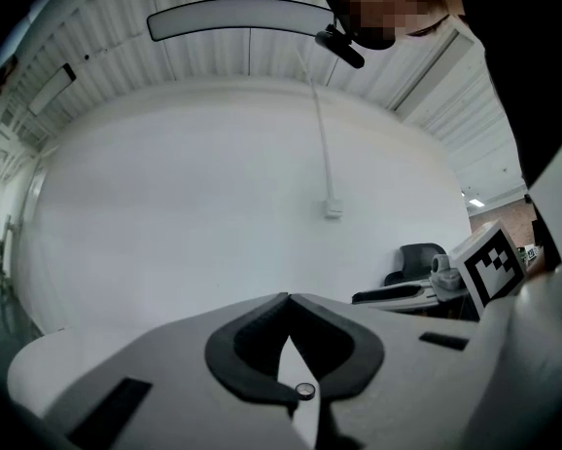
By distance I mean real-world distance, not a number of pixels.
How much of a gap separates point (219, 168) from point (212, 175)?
0.057 meters

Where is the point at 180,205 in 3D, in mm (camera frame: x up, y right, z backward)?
(100, -507, -660)

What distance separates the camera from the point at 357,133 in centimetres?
93.0

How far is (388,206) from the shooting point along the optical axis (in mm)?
806

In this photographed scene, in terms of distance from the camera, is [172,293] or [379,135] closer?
[172,293]

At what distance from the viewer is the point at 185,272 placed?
58.9cm

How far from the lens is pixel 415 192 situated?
34.68 inches

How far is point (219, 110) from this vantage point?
2.744 feet

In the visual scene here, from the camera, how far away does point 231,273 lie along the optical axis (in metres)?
0.619

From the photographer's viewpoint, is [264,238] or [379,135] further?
[379,135]

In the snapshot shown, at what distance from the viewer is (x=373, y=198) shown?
0.805m

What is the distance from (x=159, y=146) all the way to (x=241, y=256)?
34.63 inches

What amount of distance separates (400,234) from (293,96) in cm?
128.0

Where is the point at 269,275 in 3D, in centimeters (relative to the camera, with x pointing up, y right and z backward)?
(-22.4, -5.1, -63.7)

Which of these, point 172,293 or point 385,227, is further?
point 385,227

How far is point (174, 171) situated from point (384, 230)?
125.6 centimetres

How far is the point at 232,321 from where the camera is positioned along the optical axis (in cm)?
6.4

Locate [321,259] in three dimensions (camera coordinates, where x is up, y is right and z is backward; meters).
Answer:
(-0.167, 0.194, -0.681)

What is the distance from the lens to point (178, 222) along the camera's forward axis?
2.098 feet

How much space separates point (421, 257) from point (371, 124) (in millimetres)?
1134

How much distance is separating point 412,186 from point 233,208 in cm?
129.0
